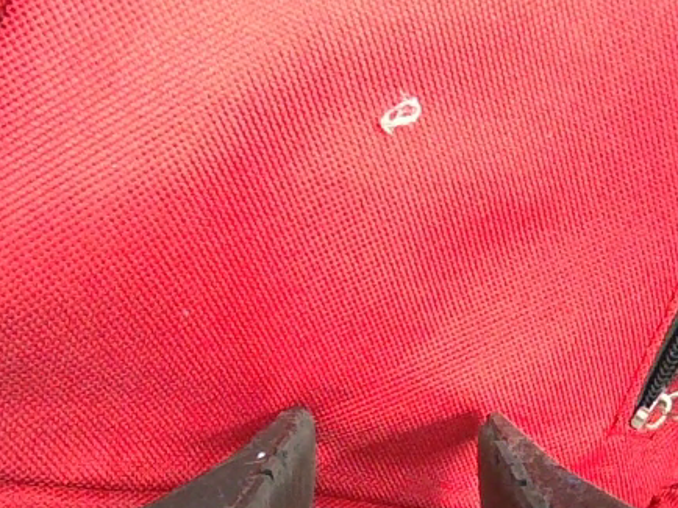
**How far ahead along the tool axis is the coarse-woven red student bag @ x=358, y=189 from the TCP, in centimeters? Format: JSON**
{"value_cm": 2}

